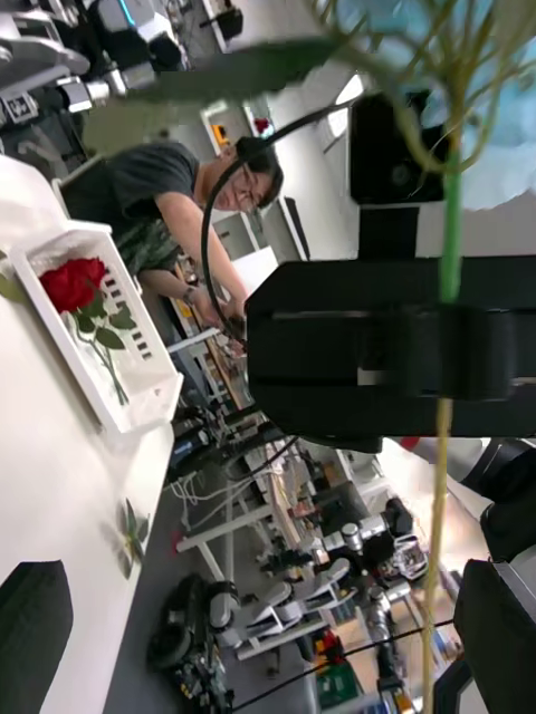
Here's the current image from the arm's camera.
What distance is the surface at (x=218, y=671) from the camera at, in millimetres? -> 2210 millimetres
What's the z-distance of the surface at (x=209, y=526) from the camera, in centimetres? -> 326.2 centimetres
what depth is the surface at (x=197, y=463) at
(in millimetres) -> 1349 millimetres
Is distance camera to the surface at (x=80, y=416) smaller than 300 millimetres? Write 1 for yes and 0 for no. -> 0
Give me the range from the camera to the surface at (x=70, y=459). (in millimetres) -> 626 millimetres
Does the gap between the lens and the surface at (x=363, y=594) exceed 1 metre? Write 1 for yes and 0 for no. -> 1
